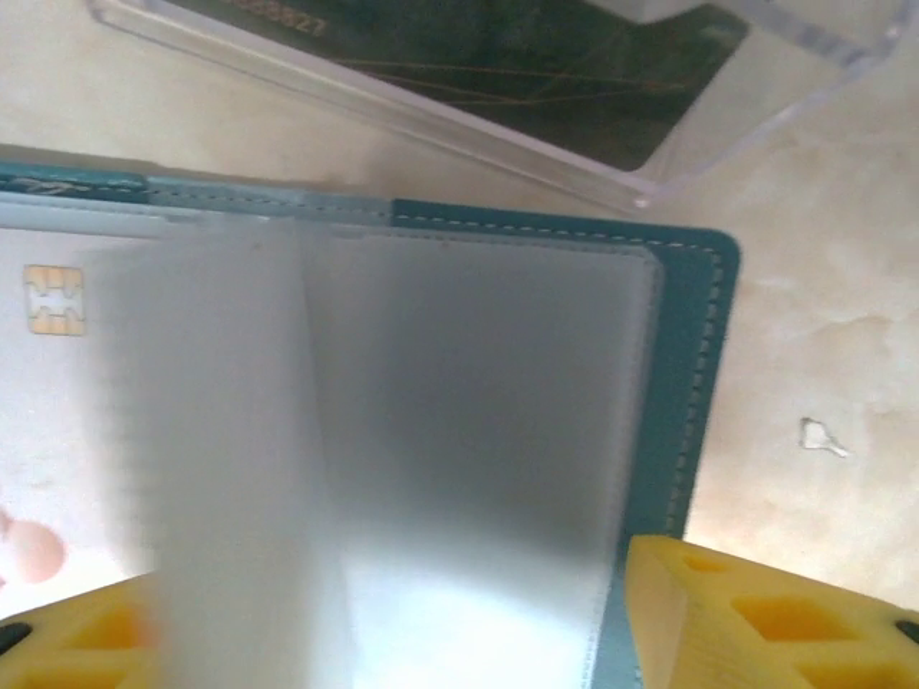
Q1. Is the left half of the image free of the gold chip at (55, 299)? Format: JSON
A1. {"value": "no"}

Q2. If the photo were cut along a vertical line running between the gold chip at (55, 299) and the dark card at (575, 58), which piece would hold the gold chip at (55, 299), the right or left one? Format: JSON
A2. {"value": "left"}

